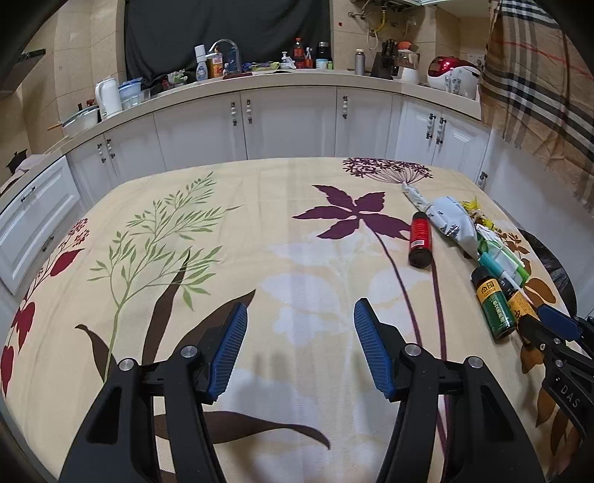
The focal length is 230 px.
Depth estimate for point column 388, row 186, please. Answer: ~30.5 cm
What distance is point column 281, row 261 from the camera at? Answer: ~20.2 cm
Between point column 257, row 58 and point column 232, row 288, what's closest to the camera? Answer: Point column 232, row 288
